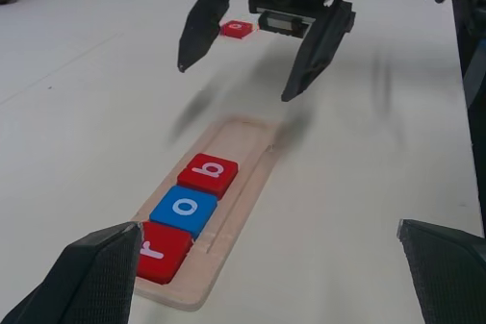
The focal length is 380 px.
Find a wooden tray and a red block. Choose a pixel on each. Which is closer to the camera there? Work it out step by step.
Wooden tray: pixel (243, 140), depth: about 27.8 cm
Red block: pixel (210, 174), depth: about 23.8 cm
Compare the depths: 23.8 < 27.8
Closer to the camera: red block
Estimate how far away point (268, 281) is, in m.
0.192
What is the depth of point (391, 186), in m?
0.247
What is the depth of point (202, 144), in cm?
27.7
